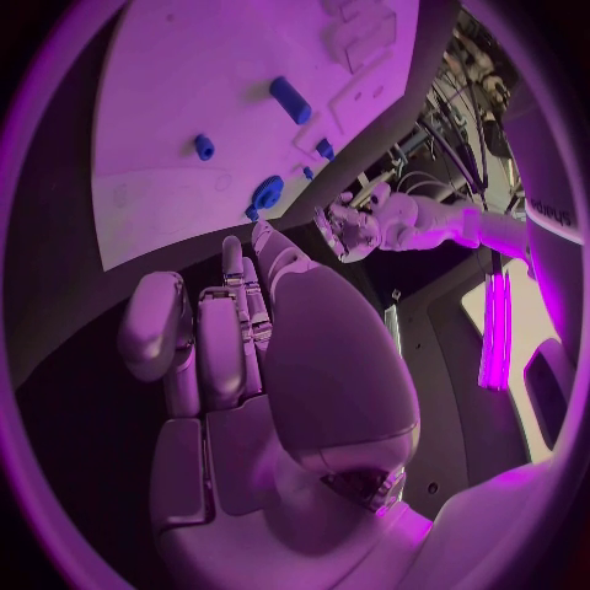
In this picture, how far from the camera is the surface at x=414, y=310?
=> Around 229.2cm.
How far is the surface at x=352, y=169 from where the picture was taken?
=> Around 47.8cm.
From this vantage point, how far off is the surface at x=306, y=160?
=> Around 26.1cm.
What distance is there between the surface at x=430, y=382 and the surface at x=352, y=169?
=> Around 190.1cm.
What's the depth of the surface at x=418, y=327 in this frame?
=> Around 198.6cm.
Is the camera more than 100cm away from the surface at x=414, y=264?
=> Yes.
